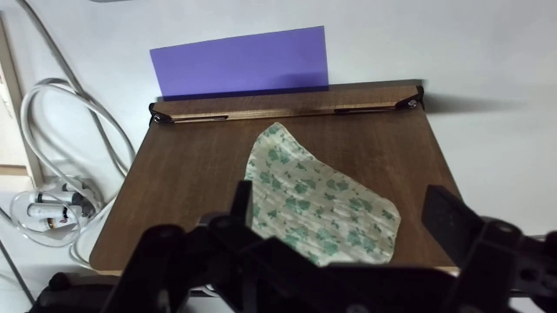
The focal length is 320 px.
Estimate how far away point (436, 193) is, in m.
0.149
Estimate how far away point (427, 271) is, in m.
0.096
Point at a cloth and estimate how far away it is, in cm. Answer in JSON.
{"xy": [333, 220], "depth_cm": 31.9}
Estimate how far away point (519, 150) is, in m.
0.512
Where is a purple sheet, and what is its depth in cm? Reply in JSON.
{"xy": [271, 60], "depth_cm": 47.0}
